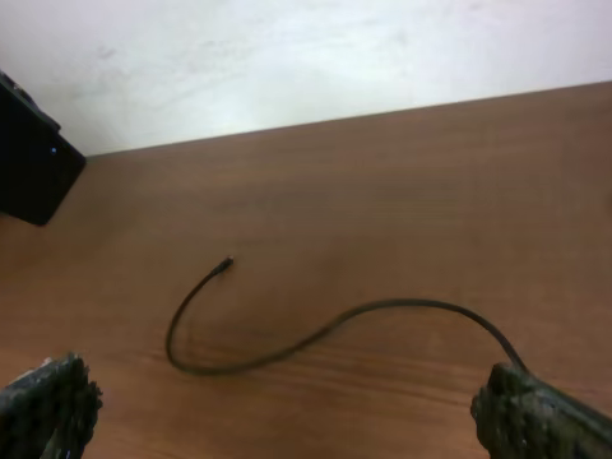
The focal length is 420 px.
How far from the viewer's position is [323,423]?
0.281m

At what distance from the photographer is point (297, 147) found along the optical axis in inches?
23.22

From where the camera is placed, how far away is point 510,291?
319 mm

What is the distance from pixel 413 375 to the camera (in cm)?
29.0

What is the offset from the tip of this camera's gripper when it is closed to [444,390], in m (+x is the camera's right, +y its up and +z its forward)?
(0.095, -0.072, 0.181)

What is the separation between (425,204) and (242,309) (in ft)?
0.680

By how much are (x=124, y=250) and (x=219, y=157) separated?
20.7cm

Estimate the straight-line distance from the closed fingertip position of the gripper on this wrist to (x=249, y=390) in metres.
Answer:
0.241

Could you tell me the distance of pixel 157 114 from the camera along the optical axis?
2.336ft

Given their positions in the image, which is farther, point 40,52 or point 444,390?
point 40,52

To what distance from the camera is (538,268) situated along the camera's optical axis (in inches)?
12.88

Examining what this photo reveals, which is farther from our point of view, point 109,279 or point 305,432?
point 109,279

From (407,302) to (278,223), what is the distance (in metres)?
0.184

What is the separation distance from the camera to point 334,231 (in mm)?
428

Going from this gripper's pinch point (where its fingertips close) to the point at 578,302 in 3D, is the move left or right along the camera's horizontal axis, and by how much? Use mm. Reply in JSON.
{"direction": "right", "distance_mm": 196}

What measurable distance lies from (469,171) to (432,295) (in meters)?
0.171

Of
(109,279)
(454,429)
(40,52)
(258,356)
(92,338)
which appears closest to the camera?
(454,429)

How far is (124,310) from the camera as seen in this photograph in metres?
0.427

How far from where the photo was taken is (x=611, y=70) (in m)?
0.495

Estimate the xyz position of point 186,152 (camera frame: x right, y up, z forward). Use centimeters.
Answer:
(-20.0, 13.0, 68.7)

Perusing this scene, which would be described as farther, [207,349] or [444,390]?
[207,349]

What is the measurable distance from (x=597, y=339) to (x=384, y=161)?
0.291 meters

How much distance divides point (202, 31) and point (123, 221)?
0.974ft

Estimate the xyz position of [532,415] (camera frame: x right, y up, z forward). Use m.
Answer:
(0.042, -0.035, 0.078)

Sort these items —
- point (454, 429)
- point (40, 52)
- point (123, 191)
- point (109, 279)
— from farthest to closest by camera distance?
point (40, 52)
point (123, 191)
point (109, 279)
point (454, 429)

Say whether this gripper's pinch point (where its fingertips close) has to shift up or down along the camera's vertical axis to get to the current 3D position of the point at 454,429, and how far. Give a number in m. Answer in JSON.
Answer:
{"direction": "down", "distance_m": 0.088}

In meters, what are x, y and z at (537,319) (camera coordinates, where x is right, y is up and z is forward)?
(0.163, -0.063, 0.296)
